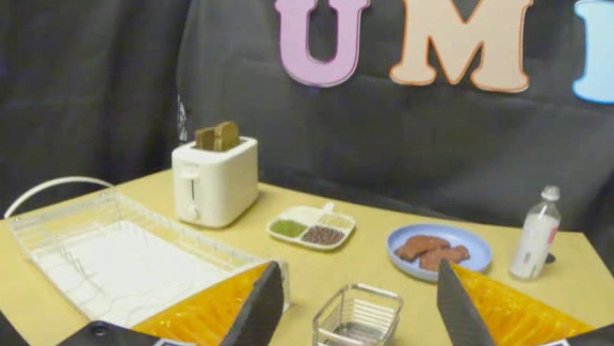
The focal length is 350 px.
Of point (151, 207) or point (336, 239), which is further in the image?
point (151, 207)

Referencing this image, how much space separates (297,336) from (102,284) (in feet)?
1.026

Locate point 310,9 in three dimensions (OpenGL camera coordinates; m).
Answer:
(-0.006, 0.526, -0.889)

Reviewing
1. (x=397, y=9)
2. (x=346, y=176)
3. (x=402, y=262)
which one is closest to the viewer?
(x=402, y=262)

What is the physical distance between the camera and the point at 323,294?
1.724 feet

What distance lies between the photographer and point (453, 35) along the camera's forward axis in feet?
2.420

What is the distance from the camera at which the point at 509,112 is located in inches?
28.77

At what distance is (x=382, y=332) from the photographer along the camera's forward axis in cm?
39.0

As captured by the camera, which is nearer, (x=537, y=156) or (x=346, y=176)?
(x=537, y=156)

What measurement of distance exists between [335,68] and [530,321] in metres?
0.910

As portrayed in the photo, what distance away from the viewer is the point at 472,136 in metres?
0.791

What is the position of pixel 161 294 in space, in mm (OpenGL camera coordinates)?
(-228, -214, -472)

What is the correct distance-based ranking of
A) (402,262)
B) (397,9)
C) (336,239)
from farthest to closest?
1. (397,9)
2. (336,239)
3. (402,262)

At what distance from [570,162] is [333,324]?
0.709 metres

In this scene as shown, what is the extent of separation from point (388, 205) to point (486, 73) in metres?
0.488

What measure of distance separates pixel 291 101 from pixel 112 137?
1.944 feet

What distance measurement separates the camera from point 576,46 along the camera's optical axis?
23.61 inches

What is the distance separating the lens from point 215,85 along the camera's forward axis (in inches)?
43.85

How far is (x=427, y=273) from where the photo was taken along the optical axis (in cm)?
53.4

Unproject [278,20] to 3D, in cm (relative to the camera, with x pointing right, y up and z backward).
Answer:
(-10.0, 51.0, -94.7)

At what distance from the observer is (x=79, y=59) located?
795 mm

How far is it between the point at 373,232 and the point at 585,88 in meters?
0.648

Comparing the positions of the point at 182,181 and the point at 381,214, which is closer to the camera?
the point at 182,181
